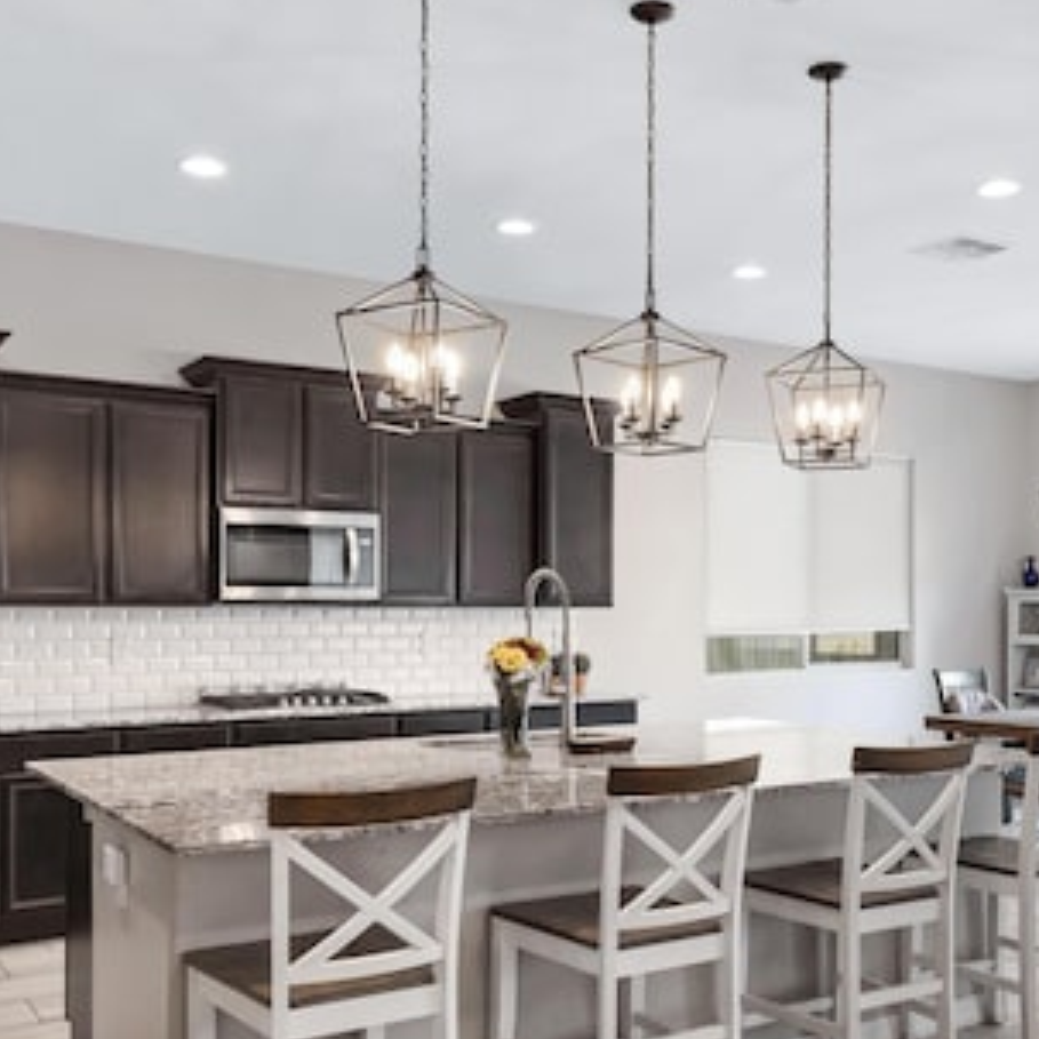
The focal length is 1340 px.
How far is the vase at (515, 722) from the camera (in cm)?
410.5
